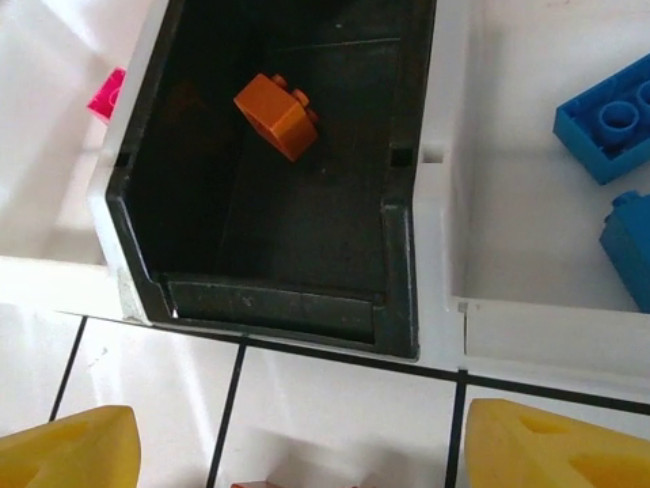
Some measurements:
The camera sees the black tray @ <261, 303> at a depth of 213 mm.
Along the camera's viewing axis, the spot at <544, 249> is 224 mm out.
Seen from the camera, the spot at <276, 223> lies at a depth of 266 mm.
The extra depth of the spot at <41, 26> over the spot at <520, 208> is 64 mm.
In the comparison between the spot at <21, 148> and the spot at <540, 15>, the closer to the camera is the spot at <540, 15>.
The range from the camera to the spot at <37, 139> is 302 mm.
